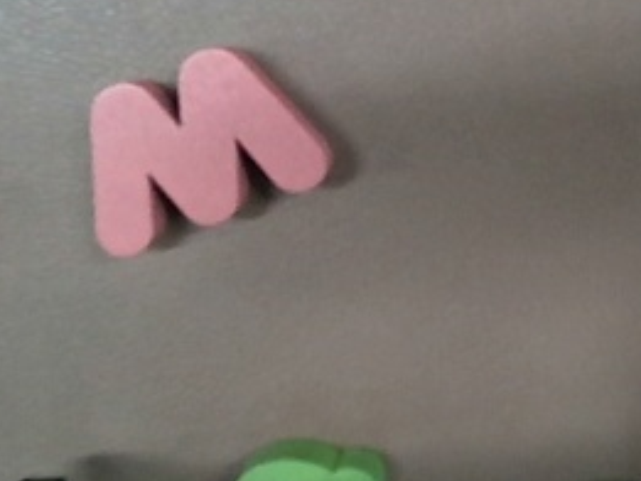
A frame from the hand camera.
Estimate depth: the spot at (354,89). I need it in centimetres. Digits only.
14.1
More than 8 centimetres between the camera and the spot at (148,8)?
Yes.
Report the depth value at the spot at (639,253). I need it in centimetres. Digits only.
14.0
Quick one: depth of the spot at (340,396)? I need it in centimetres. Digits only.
15.2
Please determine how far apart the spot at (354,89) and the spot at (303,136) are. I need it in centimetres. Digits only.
1.1
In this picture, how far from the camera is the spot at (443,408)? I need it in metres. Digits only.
0.150
